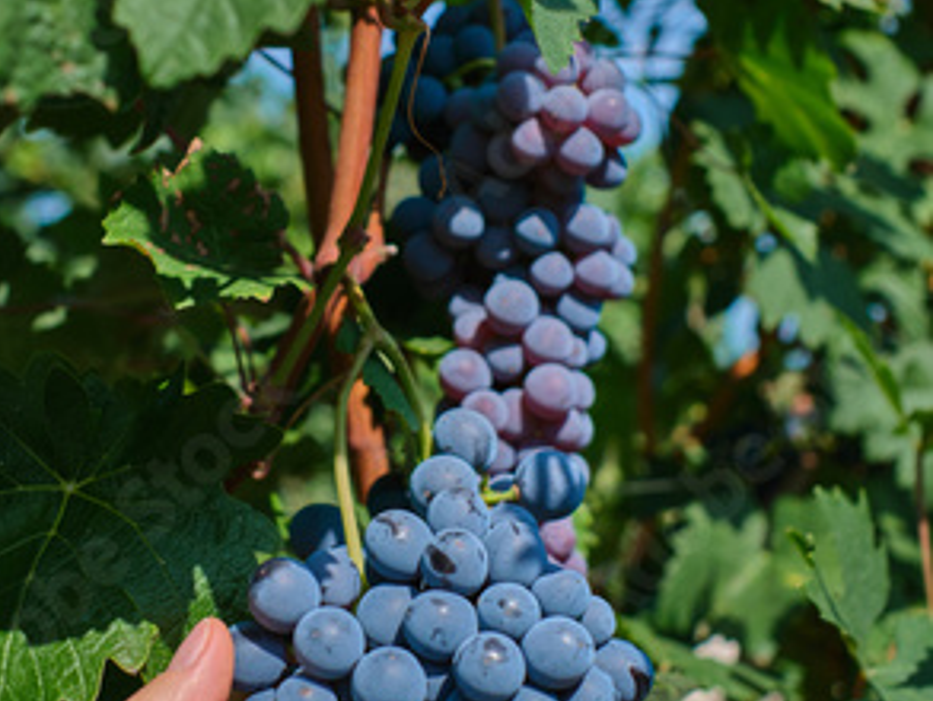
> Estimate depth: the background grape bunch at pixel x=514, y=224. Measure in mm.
500 mm.
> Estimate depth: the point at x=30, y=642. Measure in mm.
407 mm.
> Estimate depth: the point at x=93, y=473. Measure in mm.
433 mm.
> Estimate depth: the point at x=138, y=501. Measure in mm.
429 mm.
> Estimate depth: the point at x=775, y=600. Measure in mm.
723 mm.
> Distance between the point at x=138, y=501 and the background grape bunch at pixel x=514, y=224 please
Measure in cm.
14.0 cm.
